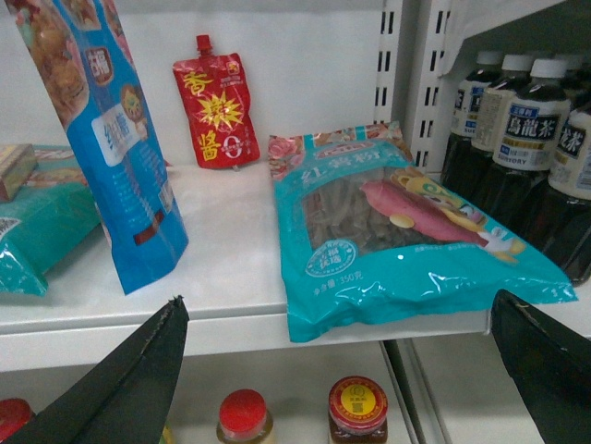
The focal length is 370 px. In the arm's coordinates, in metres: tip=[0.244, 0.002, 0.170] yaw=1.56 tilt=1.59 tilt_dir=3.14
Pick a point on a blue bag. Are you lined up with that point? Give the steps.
Blue bag: pixel (111, 139)
Going straight down, the gripper lands: below the picture
Offset right in the picture ≈ -0.142 m
Offset up in the picture ≈ 0.179 m
Picture right, in the arm's axes = (cos(yaw), sin(yaw)) = (cos(1.56), sin(1.56)) = (0.011, 1.000)
Picture up, in the arm's axes = (-sin(yaw), cos(yaw)) = (-1.000, 0.011)
Move = offset right * picture right + offset up * picture up = -0.142 * (0.011, 1.000) + 0.179 * (-1.000, 0.011) = (-0.181, -0.140) m
New position = tip + move = (0.244, 0.002) + (-0.181, -0.140) = (0.063, -0.138) m
Length of the move = sqrt((-0.181)^2 + (-0.140)^2) = 0.229 m
Lined up (within 0.02 m)? 0.229 >= 0.02, so no
